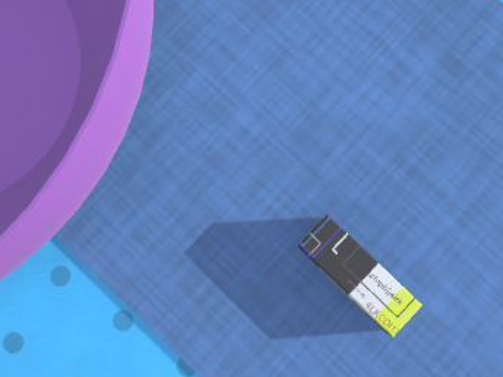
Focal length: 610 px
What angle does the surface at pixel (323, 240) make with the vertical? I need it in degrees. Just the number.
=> 90
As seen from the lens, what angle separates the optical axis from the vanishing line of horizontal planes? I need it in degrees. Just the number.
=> 84
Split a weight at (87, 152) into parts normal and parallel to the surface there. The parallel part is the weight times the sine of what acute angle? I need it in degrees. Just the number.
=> 89
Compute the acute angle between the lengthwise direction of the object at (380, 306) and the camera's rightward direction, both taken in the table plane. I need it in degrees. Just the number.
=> 44
